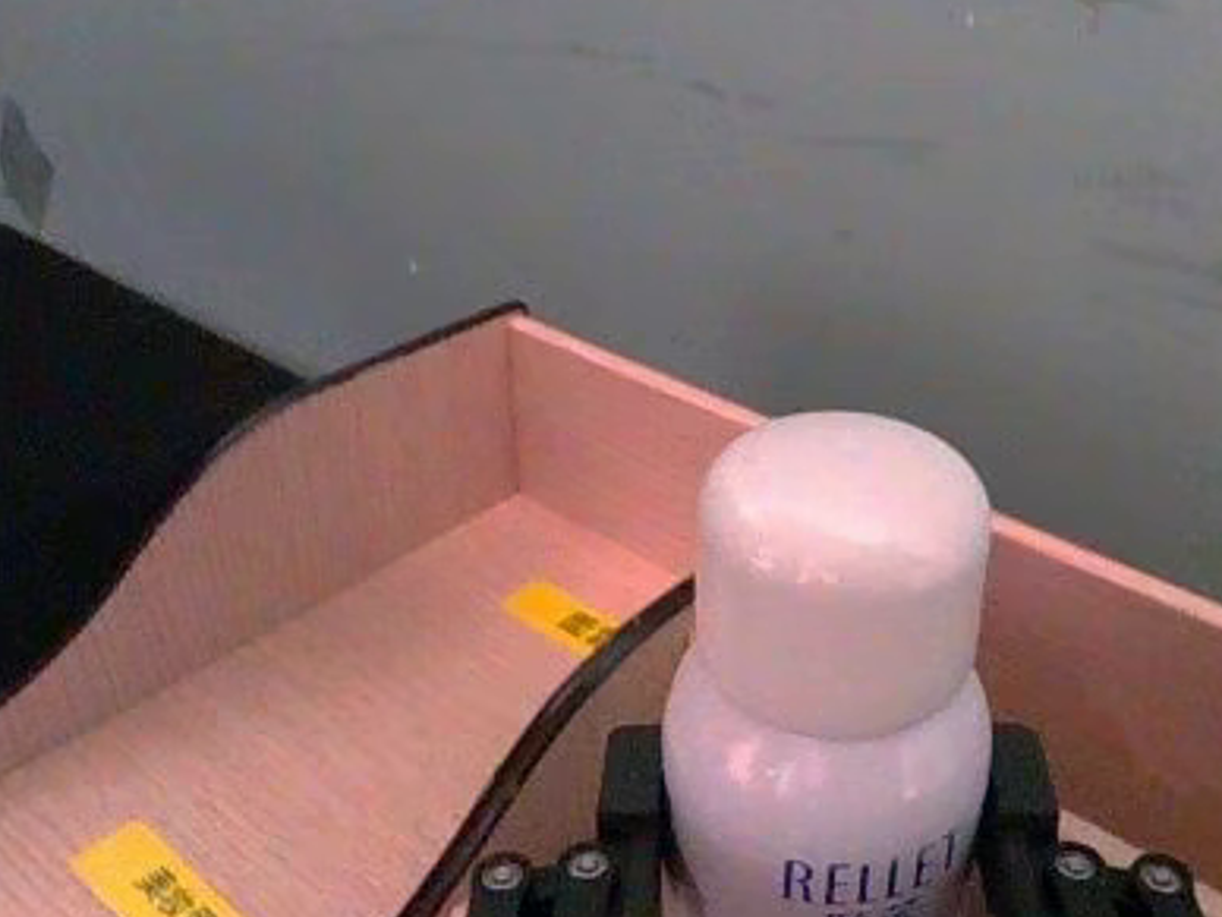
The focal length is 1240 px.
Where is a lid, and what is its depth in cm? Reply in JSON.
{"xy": [845, 521], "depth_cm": 13.6}
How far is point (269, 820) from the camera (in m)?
0.242
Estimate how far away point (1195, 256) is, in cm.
30.0
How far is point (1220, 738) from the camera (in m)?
0.229
